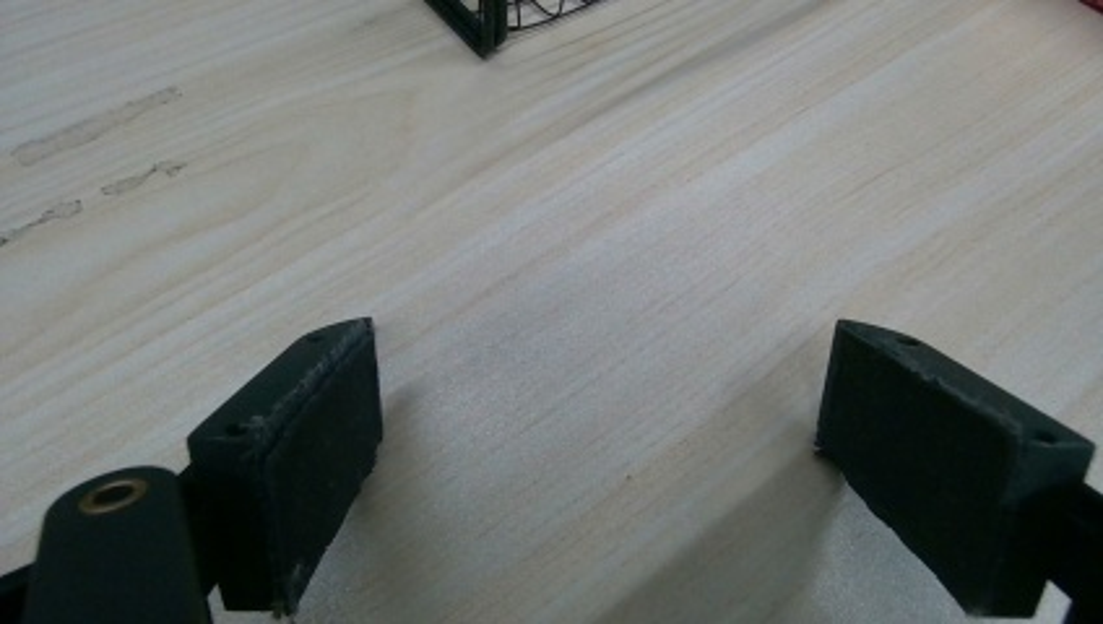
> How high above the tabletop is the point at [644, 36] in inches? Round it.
0 inches.
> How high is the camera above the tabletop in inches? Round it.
4 inches.
